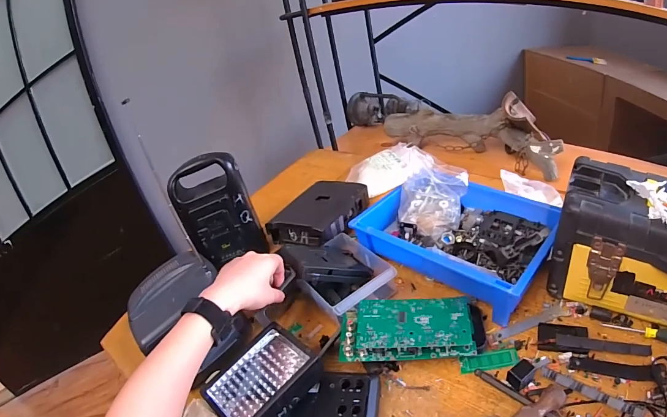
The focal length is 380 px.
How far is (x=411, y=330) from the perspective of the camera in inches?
17.67

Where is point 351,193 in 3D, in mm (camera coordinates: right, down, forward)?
(36, -30, 763)

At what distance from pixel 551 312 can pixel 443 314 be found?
17.8 cm

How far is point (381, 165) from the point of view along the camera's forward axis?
2.790 ft

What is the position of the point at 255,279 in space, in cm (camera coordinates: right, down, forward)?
(-9.8, 8.4, 45.7)

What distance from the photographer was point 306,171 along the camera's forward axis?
0.998 metres

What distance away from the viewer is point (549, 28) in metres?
1.779

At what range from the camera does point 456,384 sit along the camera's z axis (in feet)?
1.391

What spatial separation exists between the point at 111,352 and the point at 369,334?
0.571m

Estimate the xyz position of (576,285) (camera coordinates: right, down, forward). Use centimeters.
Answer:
(33.6, 10.0, 43.9)

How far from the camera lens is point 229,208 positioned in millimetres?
685

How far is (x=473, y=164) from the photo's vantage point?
3.440 ft

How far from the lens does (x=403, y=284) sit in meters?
0.591

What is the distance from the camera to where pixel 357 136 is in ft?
4.597
